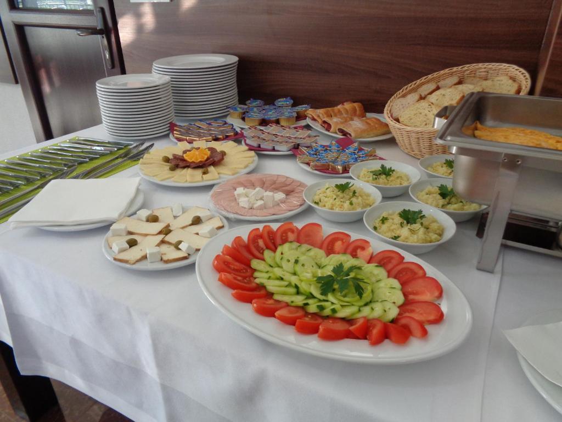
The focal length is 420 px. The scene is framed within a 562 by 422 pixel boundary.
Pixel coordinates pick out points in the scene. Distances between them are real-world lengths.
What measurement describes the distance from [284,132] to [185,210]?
0.64m

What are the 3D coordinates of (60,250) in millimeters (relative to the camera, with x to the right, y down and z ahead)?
(-517, 93, 979)

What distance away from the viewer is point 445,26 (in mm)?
1570

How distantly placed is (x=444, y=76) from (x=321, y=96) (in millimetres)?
559

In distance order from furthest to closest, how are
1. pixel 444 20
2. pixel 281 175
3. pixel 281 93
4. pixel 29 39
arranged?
pixel 29 39 > pixel 281 93 > pixel 444 20 > pixel 281 175

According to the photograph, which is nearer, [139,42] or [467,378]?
[467,378]

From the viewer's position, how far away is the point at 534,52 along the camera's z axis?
149 cm

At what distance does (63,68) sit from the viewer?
9.64ft

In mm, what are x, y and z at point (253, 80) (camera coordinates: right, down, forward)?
(-133, -640, 2049)

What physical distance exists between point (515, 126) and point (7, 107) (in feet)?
12.7

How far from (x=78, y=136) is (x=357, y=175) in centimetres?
118

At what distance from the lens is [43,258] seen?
3.11ft

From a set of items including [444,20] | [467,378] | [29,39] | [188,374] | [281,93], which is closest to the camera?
[467,378]

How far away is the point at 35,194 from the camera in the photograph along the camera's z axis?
1202 mm

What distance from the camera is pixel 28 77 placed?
3.09m

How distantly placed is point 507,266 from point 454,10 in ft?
3.51

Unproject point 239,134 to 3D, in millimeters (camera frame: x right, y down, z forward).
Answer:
(-163, -300, 1644)

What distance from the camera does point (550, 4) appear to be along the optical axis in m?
1.40

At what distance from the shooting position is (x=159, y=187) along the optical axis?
130cm

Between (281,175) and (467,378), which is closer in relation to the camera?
(467,378)

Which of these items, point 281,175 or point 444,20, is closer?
point 281,175

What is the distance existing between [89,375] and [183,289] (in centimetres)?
35

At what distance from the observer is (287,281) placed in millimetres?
761
